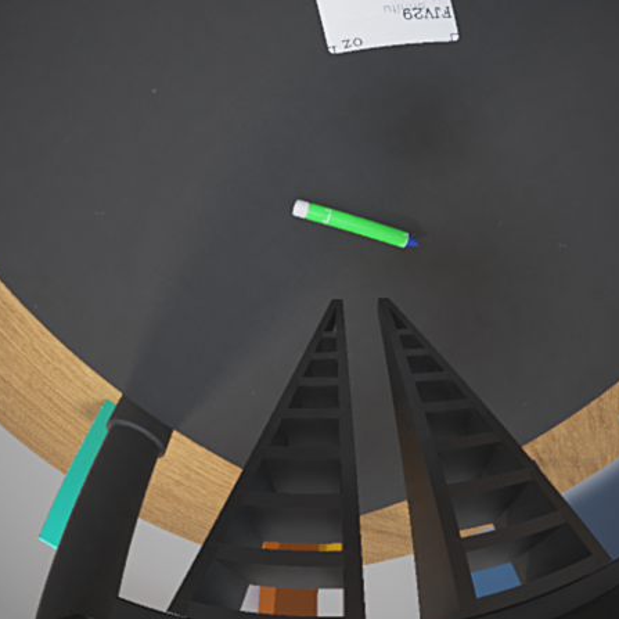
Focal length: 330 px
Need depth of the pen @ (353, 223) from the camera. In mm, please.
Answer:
I'd say 216 mm.
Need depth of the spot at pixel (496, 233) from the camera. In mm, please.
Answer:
I'd say 223 mm.
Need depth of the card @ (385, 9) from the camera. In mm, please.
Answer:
I'd say 141 mm.
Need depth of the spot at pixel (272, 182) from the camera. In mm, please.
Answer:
I'd say 213 mm.
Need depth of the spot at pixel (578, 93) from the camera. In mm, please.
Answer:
I'd say 151 mm.
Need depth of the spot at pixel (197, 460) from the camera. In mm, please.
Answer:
I'd say 2136 mm.
